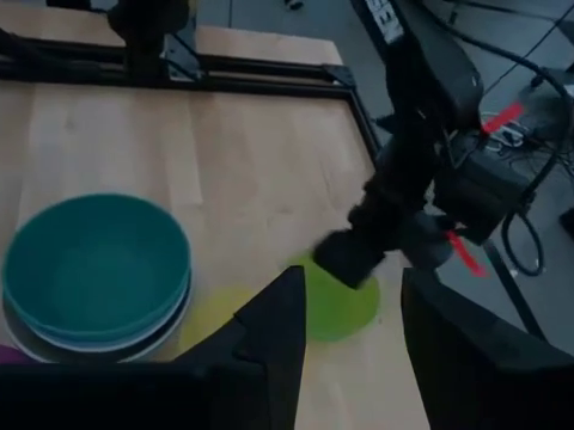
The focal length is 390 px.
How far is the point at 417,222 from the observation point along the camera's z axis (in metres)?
0.397

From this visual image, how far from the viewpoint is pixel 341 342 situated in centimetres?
49.5

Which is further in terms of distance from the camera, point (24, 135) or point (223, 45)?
point (223, 45)

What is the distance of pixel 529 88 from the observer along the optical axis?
8.205 feet

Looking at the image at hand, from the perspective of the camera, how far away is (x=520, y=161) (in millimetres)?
2011

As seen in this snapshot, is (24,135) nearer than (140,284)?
No

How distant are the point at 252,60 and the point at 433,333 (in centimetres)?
72.9

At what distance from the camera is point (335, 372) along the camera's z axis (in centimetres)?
47.3

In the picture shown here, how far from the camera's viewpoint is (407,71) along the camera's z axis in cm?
31.8

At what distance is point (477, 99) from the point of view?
1.069ft

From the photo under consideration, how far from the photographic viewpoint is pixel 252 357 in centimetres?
6.0

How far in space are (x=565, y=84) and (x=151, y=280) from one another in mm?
2870

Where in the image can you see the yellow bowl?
(219,313)

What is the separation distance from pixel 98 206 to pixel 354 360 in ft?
1.151

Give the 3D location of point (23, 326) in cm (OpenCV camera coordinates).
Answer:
(-22.5, 9.6, 34.4)

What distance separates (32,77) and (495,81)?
2.610 m

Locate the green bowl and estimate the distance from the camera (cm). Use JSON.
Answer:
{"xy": [339, 303], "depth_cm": 50.8}

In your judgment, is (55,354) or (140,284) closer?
(55,354)

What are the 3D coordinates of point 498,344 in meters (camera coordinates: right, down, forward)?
(0.034, 0.021, 0.060)
